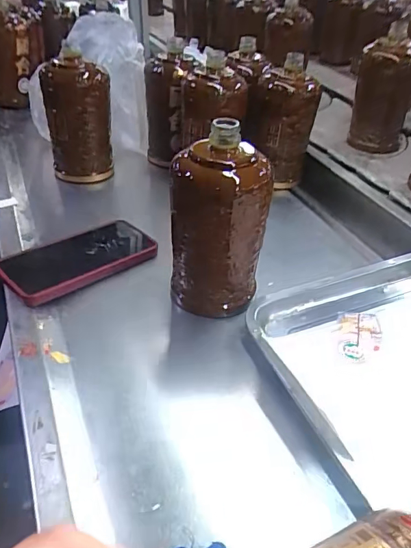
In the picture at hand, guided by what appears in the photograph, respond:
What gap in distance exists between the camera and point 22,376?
1.298 feet

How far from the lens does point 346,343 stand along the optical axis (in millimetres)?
433

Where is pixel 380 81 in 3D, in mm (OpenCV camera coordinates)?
(273, -299, 722)

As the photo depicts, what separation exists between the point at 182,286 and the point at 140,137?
39.0cm

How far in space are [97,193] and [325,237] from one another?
1.157 feet

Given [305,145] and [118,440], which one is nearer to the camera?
[118,440]

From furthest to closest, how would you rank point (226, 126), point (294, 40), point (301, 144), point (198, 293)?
point (294, 40) → point (301, 144) → point (198, 293) → point (226, 126)

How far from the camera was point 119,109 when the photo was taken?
71.7 cm

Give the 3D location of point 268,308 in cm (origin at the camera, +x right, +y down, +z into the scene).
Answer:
(6.4, 3.5, 45.5)

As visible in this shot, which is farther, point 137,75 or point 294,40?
point 294,40

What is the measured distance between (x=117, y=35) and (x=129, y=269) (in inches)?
16.26

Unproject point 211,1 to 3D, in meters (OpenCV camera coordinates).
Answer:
(0.017, -0.754, 1.308)

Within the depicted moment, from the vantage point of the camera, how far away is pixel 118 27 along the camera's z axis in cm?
72.6

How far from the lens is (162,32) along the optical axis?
70.33 inches

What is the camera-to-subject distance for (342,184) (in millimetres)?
688

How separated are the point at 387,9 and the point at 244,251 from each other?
103.8 cm

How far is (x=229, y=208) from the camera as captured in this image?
1.282ft

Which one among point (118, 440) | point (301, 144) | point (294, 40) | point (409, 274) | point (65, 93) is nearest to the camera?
point (118, 440)

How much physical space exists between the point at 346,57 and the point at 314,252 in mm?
946

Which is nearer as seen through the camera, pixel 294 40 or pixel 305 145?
pixel 305 145

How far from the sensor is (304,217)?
64.1cm

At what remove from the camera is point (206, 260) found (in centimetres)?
43.3

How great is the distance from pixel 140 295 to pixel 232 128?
205mm
